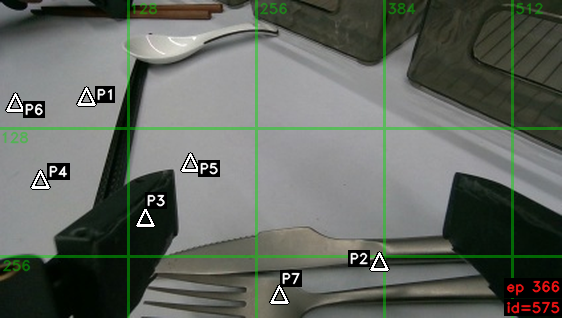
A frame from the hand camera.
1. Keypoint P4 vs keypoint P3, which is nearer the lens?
Of keypoint P4 and keypoint P3, the one in front from the camera's view is keypoint P3.
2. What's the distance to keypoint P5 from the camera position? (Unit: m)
The scene depth at keypoint P5 is 0.18 metres.
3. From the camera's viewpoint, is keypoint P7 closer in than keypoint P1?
yes
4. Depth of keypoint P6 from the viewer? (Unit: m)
The distance from the camera to keypoint P6 comes out to 0.25 metres.
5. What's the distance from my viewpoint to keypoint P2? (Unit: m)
From the lens, keypoint P2 is about 0.13 metres away.
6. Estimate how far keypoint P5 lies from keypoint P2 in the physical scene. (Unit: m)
The distance separating keypoint P2 and keypoint P5 is roughly 0.12 metres.
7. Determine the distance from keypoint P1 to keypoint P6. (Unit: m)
The straight-line distance between keypoint P1 and keypoint P6 is 0.07 metres.
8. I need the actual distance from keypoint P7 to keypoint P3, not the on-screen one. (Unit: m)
The segment joining keypoint P7 and keypoint P3 has a length of 0.08 metres.
